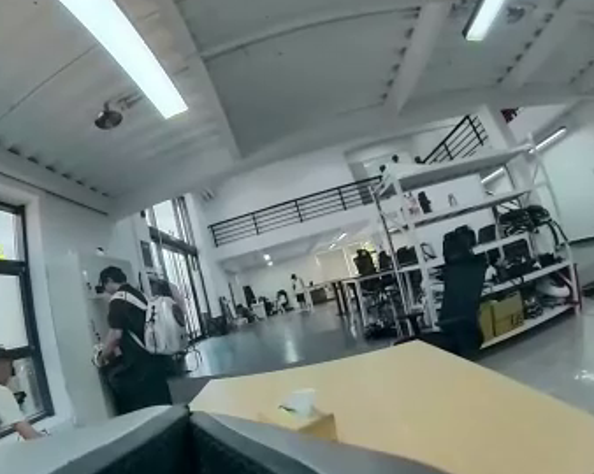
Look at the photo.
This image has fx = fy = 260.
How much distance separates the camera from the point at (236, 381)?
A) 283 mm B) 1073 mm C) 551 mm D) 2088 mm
B) 1073 mm
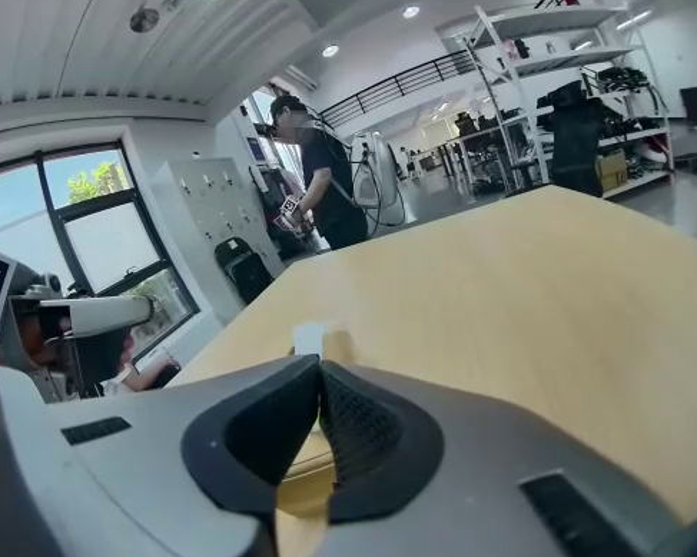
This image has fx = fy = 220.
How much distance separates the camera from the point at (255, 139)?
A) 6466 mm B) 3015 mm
B) 3015 mm
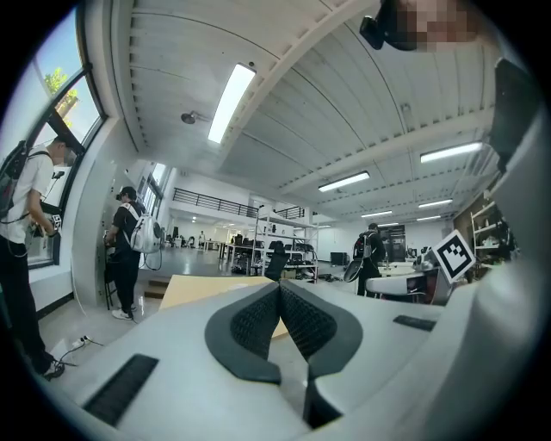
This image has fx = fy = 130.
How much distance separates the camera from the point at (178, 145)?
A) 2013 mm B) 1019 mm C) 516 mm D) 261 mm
A) 2013 mm
